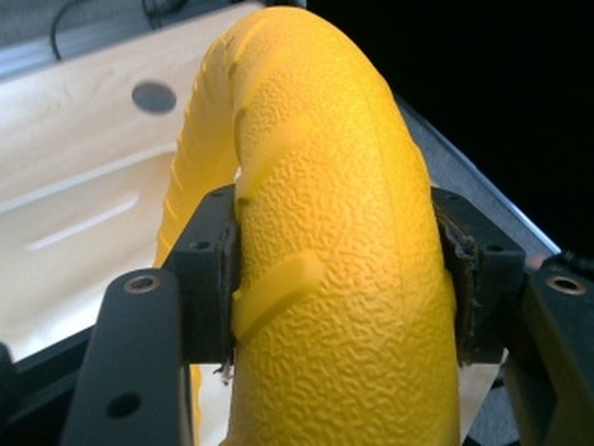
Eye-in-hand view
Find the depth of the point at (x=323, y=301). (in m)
It's roughly 0.073 m from the lens.
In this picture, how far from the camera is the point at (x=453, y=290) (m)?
0.084 m, roughly.
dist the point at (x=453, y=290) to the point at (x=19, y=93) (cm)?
Around 48.0 cm.
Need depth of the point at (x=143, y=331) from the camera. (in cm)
Roughly 6.4 cm.
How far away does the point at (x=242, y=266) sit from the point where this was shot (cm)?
Roughly 8.5 cm from the viewpoint.
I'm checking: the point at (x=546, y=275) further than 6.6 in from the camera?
No
